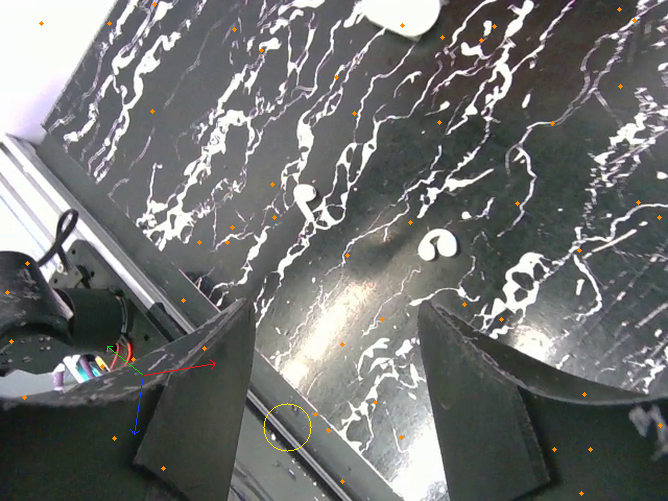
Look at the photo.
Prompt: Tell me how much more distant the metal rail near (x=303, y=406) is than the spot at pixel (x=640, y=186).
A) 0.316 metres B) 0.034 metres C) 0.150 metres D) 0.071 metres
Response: D

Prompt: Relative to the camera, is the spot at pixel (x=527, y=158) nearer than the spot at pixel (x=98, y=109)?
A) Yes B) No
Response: A

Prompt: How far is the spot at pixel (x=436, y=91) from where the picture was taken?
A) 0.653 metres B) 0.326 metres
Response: B

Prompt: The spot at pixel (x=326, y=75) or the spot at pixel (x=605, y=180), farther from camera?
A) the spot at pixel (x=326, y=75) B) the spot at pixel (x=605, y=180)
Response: A

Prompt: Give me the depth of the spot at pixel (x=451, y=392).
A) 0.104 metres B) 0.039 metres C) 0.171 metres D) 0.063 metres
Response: A

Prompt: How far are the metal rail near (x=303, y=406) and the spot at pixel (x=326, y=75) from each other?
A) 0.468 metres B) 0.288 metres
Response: B

